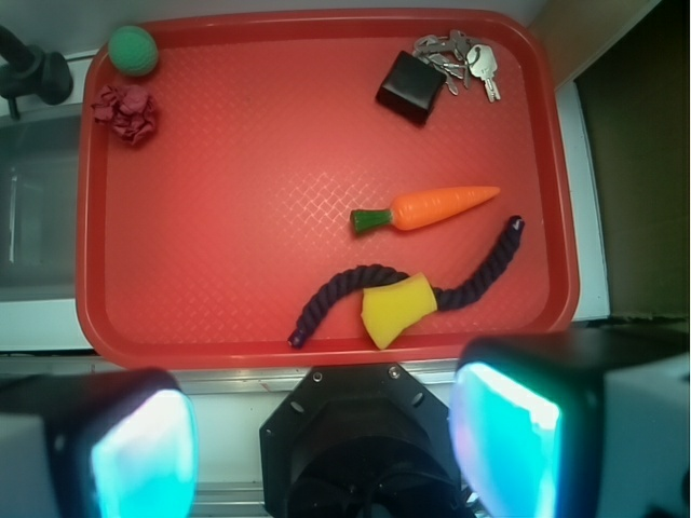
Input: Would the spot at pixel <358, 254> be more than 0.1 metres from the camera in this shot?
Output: yes
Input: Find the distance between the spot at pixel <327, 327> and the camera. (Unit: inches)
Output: 11.4
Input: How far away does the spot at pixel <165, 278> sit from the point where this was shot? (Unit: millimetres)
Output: 297
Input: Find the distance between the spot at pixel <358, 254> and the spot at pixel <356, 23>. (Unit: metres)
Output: 0.204
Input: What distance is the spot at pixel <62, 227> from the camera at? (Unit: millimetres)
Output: 309
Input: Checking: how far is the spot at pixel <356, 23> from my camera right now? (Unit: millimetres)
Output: 304
